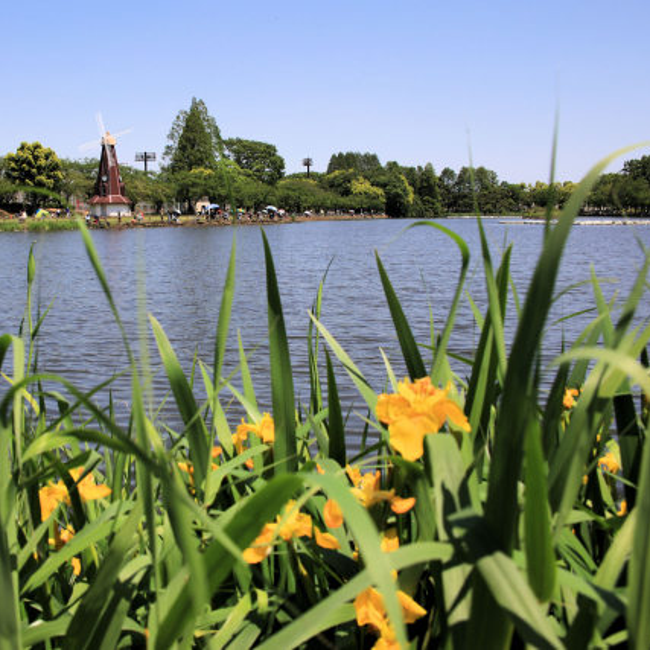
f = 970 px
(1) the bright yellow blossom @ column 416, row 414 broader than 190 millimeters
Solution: No.
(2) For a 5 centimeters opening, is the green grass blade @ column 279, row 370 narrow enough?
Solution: Yes.
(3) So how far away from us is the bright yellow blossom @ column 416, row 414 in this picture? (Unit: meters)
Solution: 1.14
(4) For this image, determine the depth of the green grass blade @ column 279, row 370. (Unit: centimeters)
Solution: 116
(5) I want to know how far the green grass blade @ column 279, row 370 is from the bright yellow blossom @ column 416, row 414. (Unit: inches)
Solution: 7
